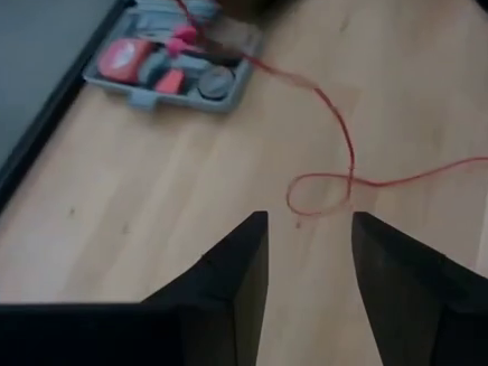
Operator: Measure how far the tool case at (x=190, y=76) is from the gripper's fingertips.
Robot: About 13.5 inches.
